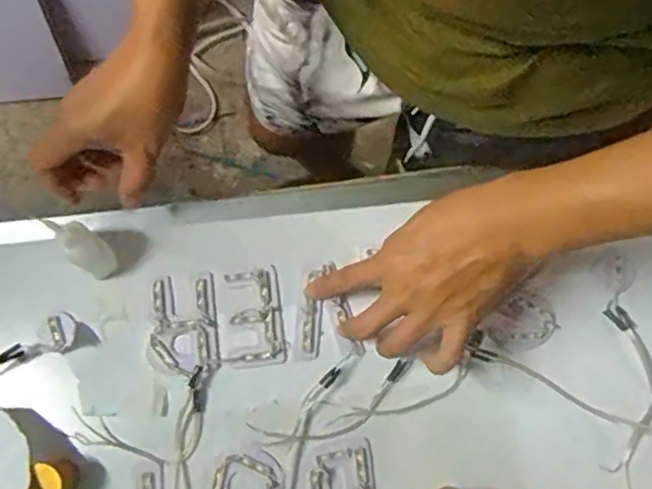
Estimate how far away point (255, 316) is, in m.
0.514
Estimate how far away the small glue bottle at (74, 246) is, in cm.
49.6
